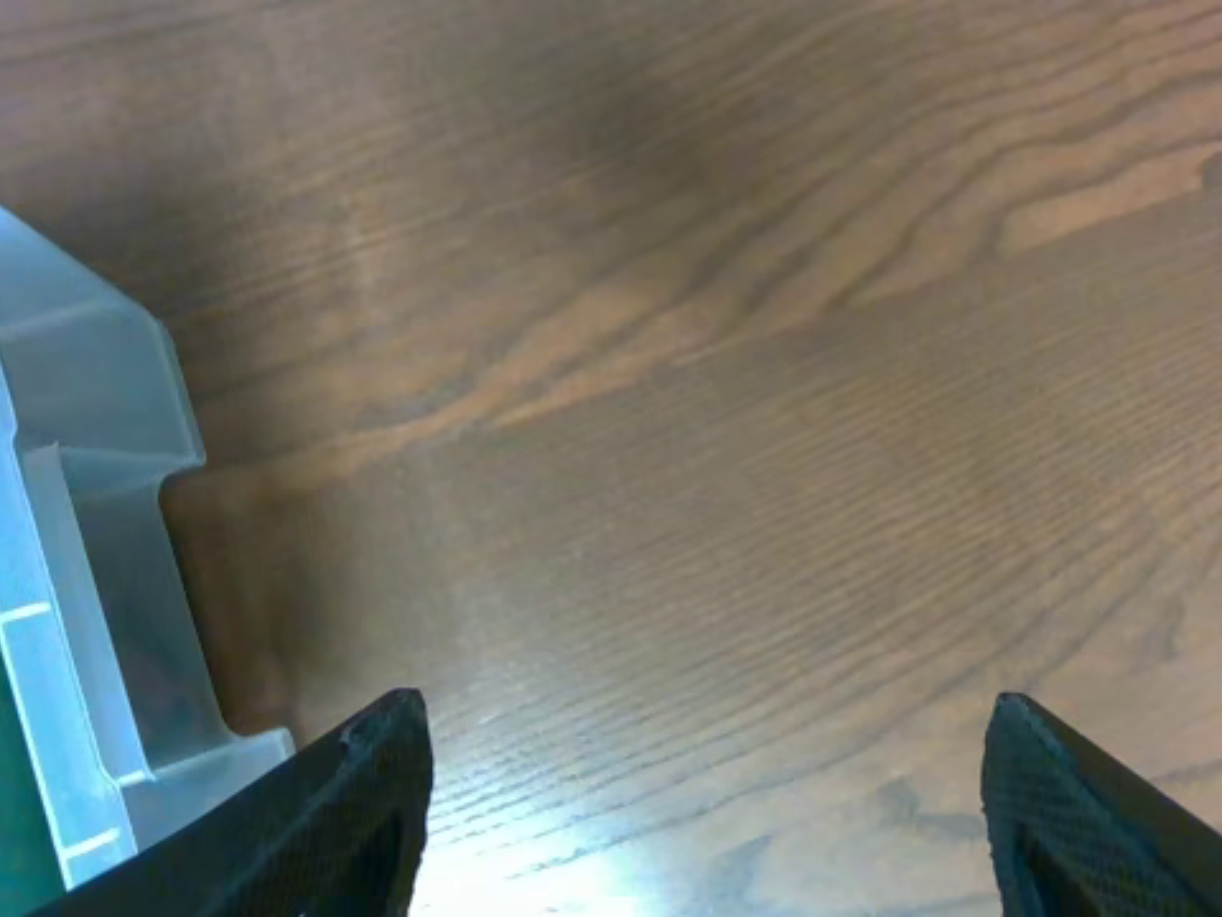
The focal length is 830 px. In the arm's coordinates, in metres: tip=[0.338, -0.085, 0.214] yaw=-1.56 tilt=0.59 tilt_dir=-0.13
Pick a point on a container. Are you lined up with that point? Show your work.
Container: pixel (1, 561)
Going straight down, the gripper lands at: (653, 634)
Offset right in the image ≈ -0.148 m
Offset up in the image ≈ 0.023 m
Image right, in the arm's axes = (cos(yaw), sin(yaw)) = (cos(-1.56), sin(-1.56)) = (0.011, -1.000)
Image up, in the arm's axes = (-sin(yaw), cos(yaw)) = (1.000, 0.011)
Move = offset right × image right + offset up × image up = -0.148 × (0.011, -1.000) + 0.023 × (1.000, 0.011) = (0.021, 0.148) m
New position = tip + move = (0.338, -0.085) + (0.021, 0.148) = (0.359, 0.063) m
Distance to move = √(0.021² + 0.148²) = 0.149 m
Lined up (within 0.02 m)? 0.149 ≥ 0.02, so no
